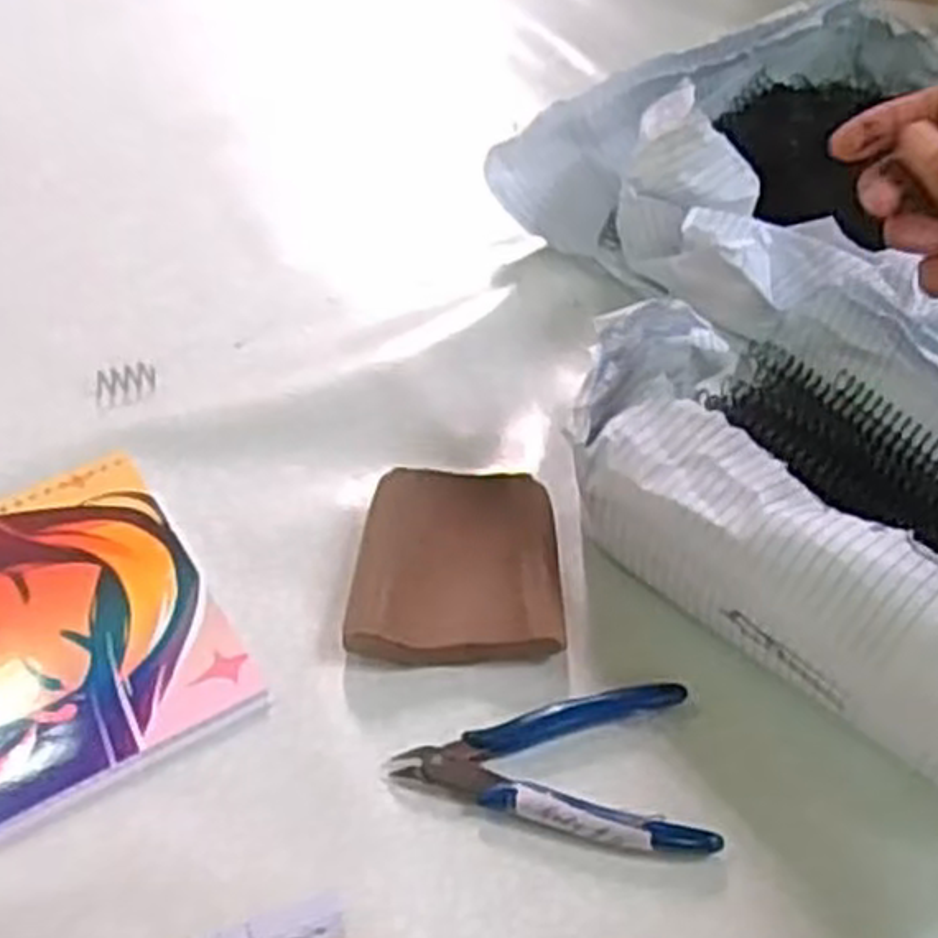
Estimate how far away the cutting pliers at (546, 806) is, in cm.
45.5
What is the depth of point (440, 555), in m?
0.493
